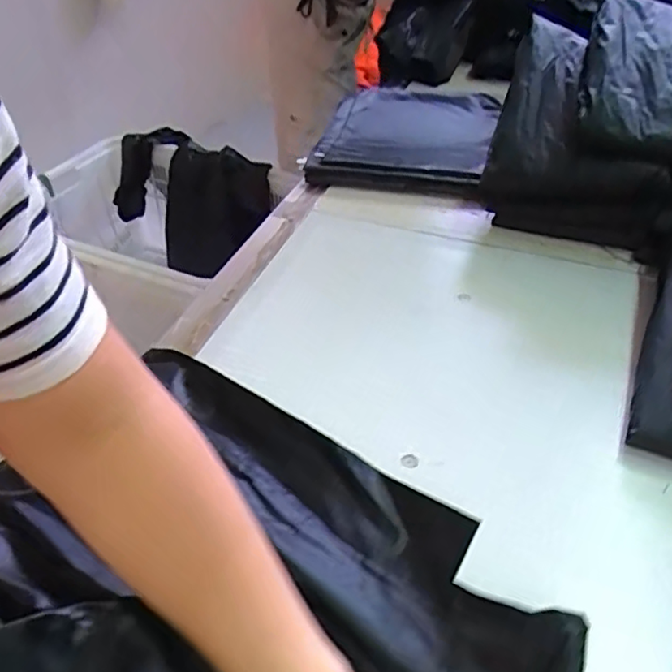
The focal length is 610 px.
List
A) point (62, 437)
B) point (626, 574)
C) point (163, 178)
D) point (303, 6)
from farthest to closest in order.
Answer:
point (163, 178) > point (303, 6) > point (626, 574) > point (62, 437)

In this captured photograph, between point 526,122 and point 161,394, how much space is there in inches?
25.36

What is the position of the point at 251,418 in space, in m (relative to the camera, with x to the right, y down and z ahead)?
(-0.074, 0.071, 0.529)

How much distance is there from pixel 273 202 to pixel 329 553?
144.8cm

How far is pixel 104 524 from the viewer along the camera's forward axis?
0.32 m

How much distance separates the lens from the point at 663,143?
673 mm

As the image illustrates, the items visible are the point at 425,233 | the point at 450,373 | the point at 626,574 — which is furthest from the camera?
the point at 425,233

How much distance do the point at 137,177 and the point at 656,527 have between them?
1.88 m

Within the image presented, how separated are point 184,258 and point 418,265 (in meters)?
1.35

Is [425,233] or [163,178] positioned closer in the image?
[425,233]

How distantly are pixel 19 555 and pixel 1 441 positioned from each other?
0.15 meters

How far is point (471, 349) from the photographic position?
0.64 meters

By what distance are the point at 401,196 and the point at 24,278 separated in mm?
670

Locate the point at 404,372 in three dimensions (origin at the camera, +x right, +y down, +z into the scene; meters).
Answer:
(0.068, 0.036, 0.606)

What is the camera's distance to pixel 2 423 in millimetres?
303

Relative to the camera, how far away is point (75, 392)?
0.31 metres

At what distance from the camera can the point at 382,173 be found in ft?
2.90

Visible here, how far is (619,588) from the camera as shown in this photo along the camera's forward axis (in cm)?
48.7

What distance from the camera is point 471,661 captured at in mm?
385

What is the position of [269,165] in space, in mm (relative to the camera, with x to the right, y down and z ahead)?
(-192, -489, 1754)

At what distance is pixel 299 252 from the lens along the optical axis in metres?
0.77

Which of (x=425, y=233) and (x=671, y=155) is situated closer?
(x=671, y=155)

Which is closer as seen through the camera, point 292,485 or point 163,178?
point 292,485
